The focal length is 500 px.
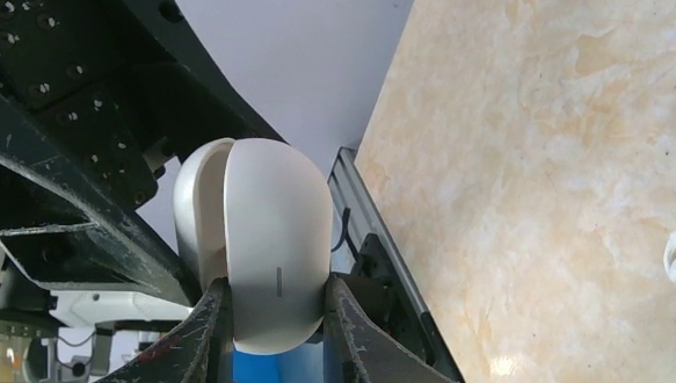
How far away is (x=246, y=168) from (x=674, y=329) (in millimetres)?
240

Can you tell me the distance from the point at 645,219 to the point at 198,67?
9.74 inches

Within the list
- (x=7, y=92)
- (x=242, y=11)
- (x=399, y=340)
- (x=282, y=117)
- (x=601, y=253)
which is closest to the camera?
(x=7, y=92)

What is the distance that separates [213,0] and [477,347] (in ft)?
1.66

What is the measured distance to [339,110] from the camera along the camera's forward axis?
73.9cm

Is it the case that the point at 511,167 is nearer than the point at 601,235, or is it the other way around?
the point at 601,235

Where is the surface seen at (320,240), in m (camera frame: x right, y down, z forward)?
(-0.005, 0.012, 0.126)

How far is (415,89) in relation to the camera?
576 mm

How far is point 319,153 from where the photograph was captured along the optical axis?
30.26 inches

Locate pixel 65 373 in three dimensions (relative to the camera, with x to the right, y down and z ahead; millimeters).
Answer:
(-476, 317, 821)

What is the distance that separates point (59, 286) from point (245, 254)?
87 millimetres

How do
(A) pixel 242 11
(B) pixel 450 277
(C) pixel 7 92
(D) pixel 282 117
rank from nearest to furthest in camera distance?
(C) pixel 7 92, (B) pixel 450 277, (A) pixel 242 11, (D) pixel 282 117

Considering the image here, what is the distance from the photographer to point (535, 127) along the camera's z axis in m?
0.38

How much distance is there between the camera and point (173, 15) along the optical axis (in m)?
0.17

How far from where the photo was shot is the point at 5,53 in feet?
0.51

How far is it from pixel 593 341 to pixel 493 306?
0.09m

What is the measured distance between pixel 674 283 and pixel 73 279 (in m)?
0.27

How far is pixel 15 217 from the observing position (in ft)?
0.51

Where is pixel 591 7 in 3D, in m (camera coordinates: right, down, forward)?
(0.167, -0.121, 0.350)

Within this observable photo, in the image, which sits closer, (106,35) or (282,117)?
(106,35)

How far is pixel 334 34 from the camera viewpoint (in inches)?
26.84

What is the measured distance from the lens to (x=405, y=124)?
0.58m

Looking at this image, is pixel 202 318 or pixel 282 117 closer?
pixel 202 318
